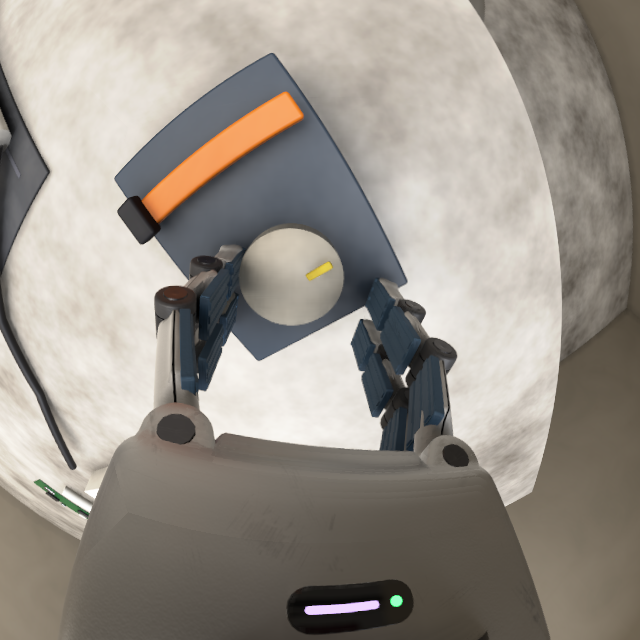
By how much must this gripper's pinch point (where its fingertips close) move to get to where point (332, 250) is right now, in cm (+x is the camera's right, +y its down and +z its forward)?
(1.5, -3.1, -1.3)

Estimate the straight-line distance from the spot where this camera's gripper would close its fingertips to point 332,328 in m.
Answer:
0.083

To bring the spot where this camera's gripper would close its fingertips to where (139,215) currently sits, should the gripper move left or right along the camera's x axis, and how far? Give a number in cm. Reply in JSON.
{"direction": "left", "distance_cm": 7.8}

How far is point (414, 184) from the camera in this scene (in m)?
0.172

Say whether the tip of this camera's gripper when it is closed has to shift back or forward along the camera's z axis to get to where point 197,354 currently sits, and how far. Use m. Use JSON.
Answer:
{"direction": "back", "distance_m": 0.034}

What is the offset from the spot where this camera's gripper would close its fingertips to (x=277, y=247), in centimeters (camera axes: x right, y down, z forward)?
(-1.1, -3.0, -2.0)

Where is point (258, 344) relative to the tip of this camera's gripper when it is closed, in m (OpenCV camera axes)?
(-0.030, 0.019, 0.030)

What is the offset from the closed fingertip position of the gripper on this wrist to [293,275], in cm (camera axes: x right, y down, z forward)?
(-0.3, -1.8, -1.6)

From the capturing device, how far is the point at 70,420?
0.951 ft

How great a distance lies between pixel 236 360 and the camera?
240mm

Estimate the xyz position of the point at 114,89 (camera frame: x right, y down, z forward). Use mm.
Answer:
(-147, -165, 116)

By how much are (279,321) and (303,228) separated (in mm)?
51

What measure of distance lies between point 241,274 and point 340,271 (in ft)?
0.164

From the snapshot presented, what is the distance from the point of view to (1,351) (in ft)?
0.727

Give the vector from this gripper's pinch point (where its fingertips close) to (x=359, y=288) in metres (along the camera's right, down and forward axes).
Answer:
(0.032, -0.015, 0.013)

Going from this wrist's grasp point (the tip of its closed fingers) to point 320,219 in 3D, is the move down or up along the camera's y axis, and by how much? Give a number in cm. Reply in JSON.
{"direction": "up", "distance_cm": 4.9}

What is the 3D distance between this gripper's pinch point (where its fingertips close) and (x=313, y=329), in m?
0.028

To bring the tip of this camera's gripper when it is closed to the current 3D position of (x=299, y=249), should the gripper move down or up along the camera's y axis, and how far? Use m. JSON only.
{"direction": "up", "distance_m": 0.029}

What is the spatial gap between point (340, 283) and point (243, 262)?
5.0 centimetres

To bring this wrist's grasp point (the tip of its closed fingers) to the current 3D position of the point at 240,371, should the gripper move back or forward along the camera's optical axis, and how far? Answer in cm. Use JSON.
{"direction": "forward", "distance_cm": 9.8}
